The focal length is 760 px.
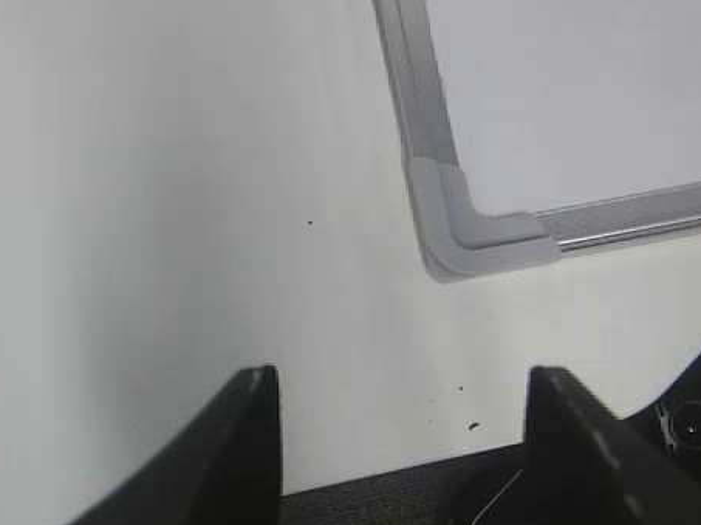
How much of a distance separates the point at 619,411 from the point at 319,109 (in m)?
0.17

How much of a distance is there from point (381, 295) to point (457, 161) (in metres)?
0.06

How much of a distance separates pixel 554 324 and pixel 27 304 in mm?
211

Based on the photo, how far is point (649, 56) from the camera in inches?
12.04

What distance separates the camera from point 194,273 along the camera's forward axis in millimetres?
310

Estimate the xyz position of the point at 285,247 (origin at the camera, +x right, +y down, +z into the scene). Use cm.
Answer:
(-2.6, -0.6, 30.9)

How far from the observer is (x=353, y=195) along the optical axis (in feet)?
1.01

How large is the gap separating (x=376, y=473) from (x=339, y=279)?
76 mm

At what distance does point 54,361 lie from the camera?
0.31m

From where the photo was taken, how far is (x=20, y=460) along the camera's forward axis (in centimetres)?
30.6

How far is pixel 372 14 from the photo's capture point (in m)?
0.32

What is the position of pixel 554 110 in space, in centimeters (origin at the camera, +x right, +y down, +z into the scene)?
(8.3, -6.2, 30.6)

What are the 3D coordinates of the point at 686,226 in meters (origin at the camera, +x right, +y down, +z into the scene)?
(0.133, -0.014, 0.299)

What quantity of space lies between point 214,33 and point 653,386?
0.752ft

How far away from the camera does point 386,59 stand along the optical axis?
1.032 ft

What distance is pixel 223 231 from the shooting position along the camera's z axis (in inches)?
12.26

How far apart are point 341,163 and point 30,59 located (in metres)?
0.14

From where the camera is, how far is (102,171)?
31.7cm
